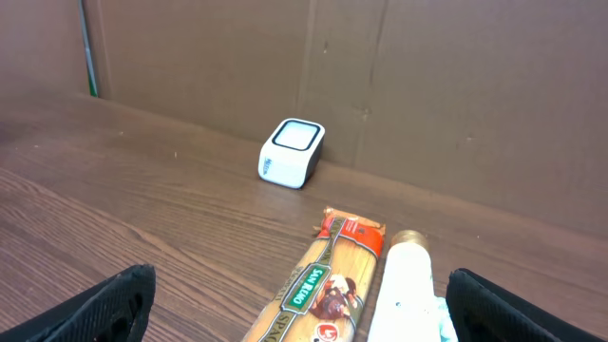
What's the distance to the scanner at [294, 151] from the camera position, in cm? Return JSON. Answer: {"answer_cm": 53.4}
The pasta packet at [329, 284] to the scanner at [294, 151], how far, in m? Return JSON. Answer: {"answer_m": 0.279}
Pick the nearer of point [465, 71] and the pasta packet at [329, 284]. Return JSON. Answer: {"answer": "pasta packet at [329, 284]"}
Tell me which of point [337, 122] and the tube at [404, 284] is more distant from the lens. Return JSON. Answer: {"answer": "point [337, 122]"}
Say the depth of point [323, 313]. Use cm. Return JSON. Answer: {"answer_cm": 26.7}
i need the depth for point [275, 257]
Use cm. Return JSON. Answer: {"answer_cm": 37.7}
